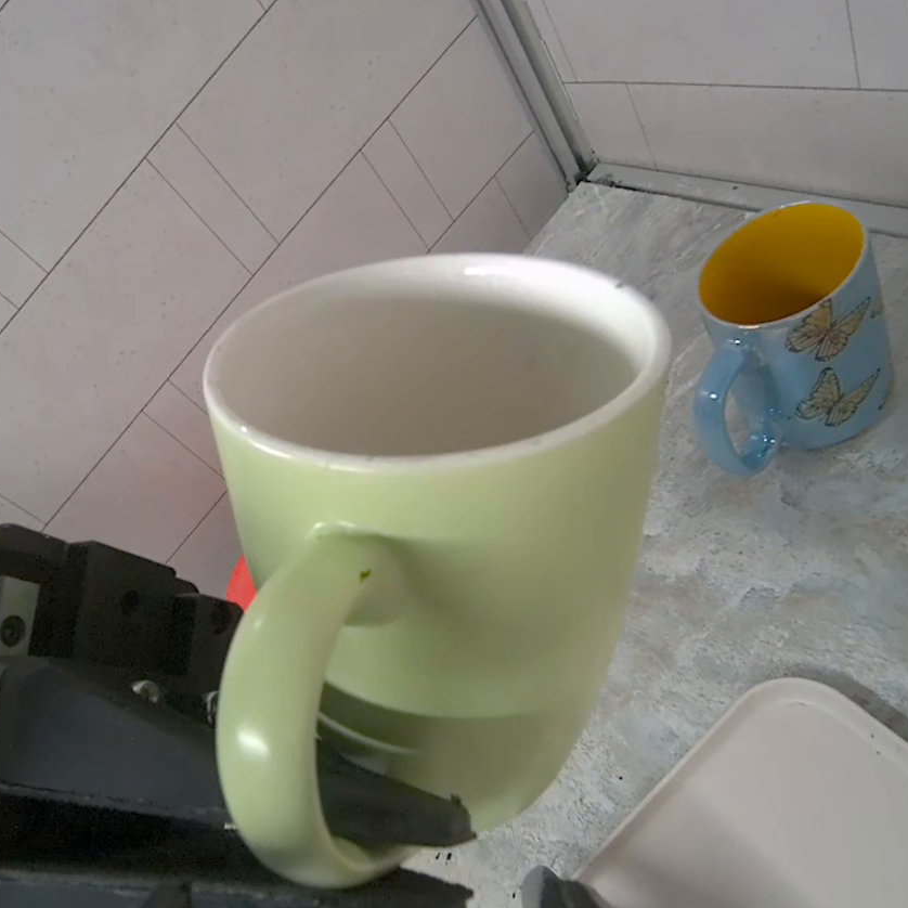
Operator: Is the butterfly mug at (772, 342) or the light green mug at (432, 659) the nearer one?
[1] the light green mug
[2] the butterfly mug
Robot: 1
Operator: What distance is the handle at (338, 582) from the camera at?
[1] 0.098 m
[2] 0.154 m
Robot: 1
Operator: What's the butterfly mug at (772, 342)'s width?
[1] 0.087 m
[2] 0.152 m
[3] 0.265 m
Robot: 1
